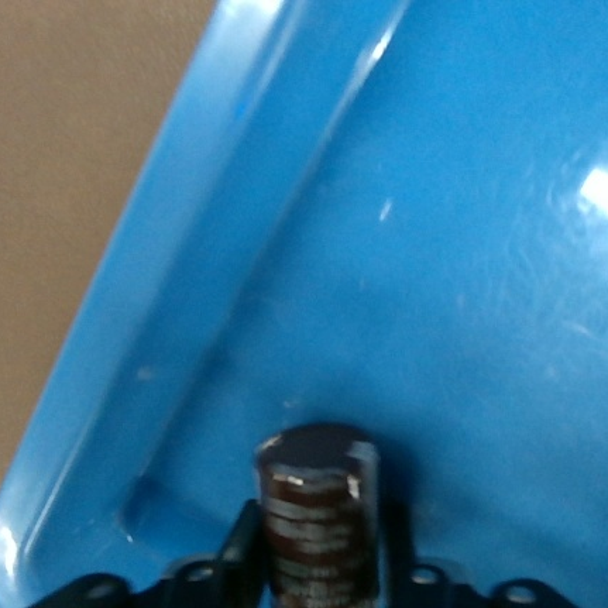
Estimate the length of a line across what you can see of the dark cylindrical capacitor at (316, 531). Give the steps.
True size: about 2.8 cm
Endpoints: (264, 532), (377, 530)
Apparent size = sqrt((377 - 264)^2 + (532 - 530)^2) = 113 px
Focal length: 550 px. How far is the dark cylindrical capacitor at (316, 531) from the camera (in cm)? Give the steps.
Distance from the camera = focal length * true size / apparent size = 550 * 2.8 / 113 = 13.6 cm
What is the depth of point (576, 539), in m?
0.151
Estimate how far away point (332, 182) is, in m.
0.128
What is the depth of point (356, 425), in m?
0.146
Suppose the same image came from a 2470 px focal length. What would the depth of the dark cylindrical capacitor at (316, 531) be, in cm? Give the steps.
Distance from the camera = focal length * true size / apparent size = 2470 * 2.8 / 113 = 61.2 cm
